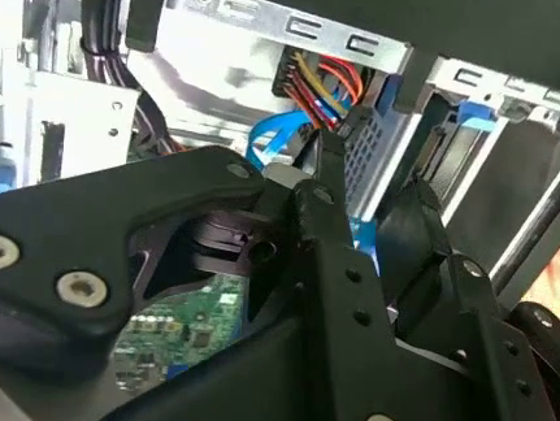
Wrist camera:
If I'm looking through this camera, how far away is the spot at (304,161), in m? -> 0.160 m
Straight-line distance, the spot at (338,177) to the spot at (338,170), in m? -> 0.005 m
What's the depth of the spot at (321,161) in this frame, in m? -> 0.139 m
